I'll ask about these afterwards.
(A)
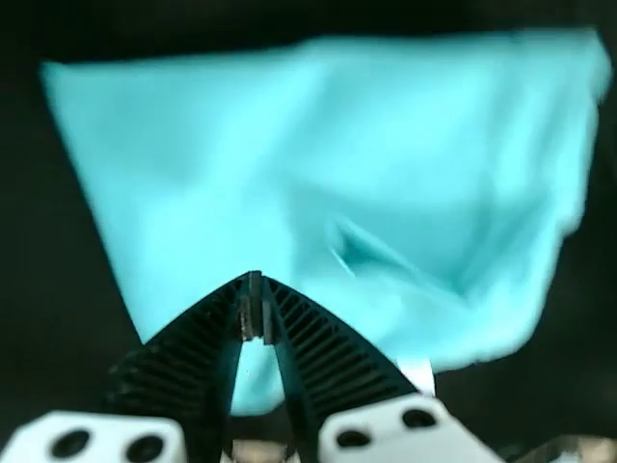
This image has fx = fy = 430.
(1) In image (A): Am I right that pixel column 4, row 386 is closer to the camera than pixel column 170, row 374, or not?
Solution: no
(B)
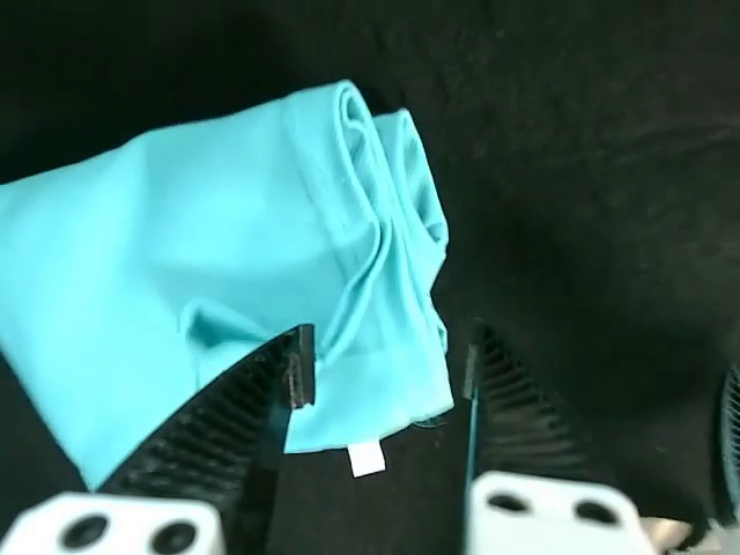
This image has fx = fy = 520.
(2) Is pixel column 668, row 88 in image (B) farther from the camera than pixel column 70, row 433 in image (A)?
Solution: yes
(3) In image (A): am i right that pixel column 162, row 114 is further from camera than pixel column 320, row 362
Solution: yes
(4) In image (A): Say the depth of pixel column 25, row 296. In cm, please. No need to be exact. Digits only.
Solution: 19
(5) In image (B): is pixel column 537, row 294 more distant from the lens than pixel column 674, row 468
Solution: no
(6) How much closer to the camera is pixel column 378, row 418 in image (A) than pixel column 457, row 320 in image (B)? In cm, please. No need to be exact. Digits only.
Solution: 13
